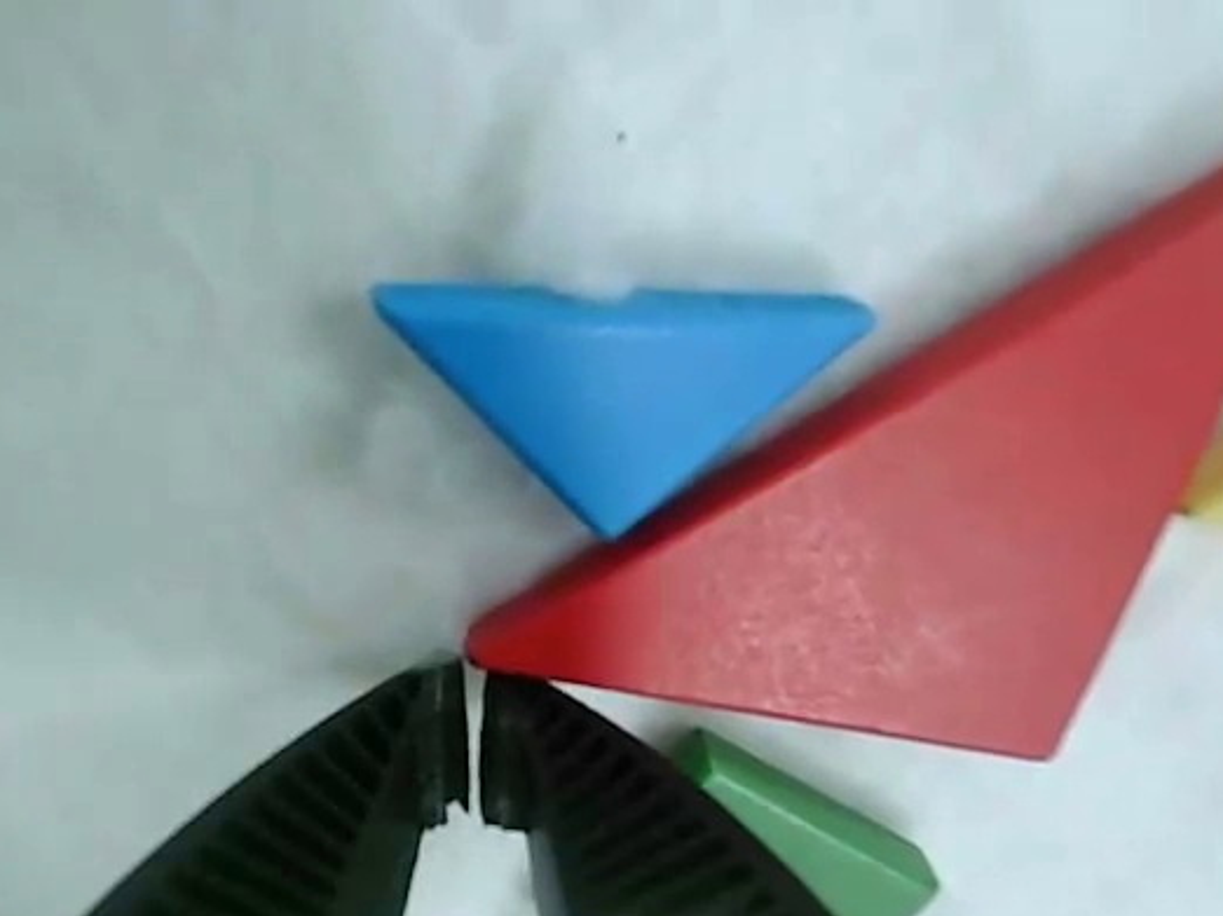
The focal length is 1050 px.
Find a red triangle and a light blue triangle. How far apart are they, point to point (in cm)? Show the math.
Red triangle: at (879, 577), depth: about 11.2 cm
Light blue triangle: at (624, 376), depth: about 10.2 cm
Gap across the image: about 3.4 cm
Depth gap = 11.2 - 10.2 = 1.0 cm
Distance = sqrt(gap across the image^2 + depth gap^2) = sqrt(3.4^2 + 1.0^2) = 3.5 cm
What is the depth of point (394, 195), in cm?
10.4
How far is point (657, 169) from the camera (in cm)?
10.4
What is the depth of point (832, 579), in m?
0.112
